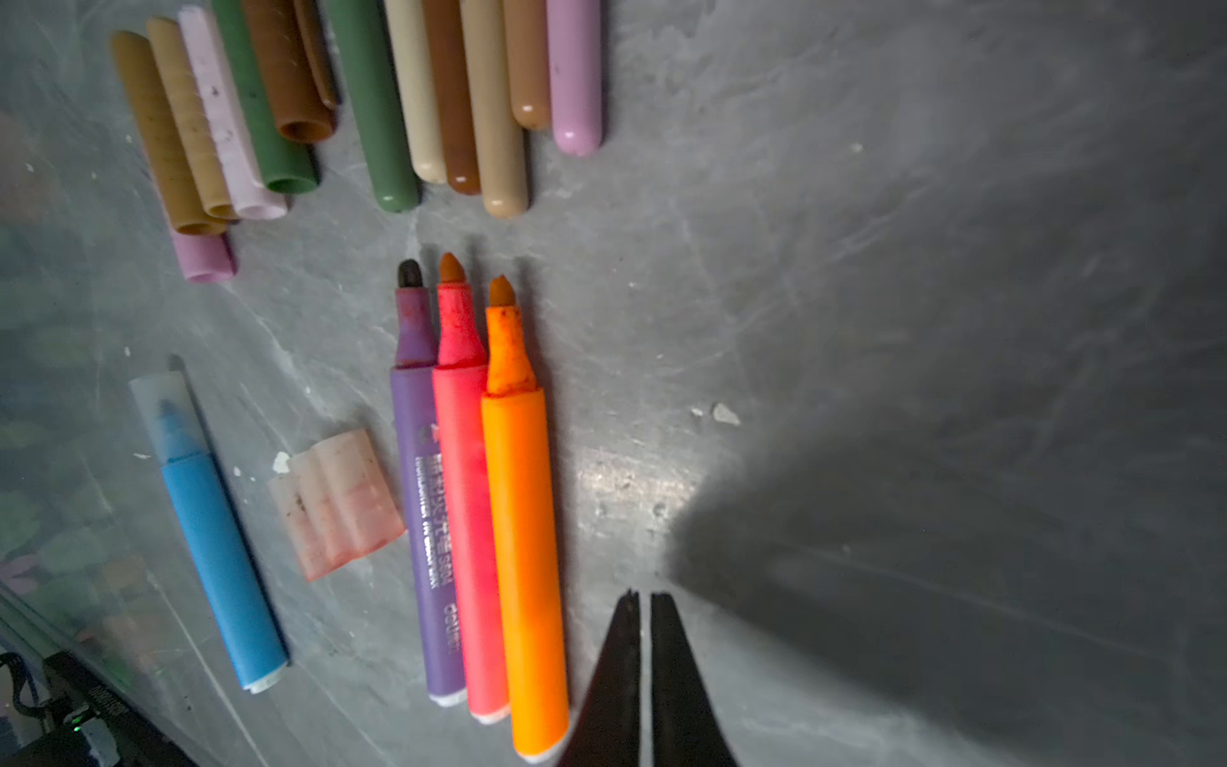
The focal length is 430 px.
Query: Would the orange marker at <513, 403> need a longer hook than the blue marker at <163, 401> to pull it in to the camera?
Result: no
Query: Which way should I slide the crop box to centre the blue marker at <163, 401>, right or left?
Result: left
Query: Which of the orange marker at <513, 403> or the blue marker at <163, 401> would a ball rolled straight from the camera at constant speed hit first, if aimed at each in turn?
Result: the orange marker
